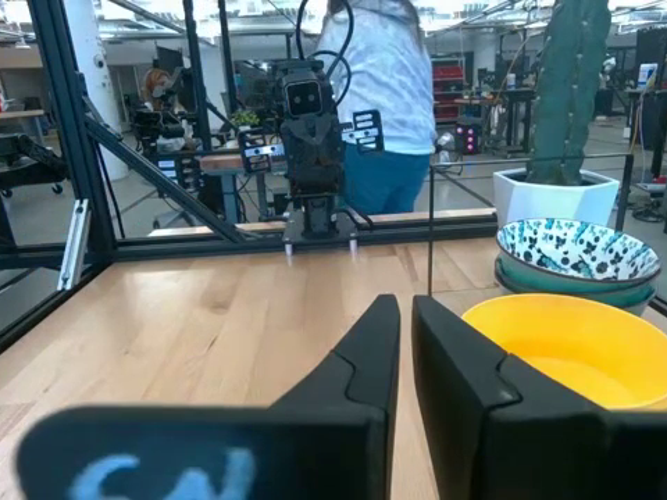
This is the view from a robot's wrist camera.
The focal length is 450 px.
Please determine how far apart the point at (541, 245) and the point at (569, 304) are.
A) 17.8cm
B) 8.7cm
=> A
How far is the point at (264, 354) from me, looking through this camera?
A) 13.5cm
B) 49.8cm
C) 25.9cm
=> B
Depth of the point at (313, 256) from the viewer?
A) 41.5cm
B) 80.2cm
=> B
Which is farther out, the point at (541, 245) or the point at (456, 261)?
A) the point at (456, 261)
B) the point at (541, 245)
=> A
